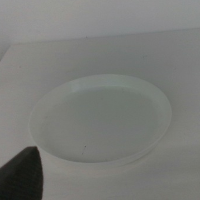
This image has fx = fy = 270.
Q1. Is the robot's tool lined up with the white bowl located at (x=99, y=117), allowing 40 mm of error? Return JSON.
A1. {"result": false}

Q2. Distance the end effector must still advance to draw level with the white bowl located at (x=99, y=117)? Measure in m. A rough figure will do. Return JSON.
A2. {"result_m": 0.23}

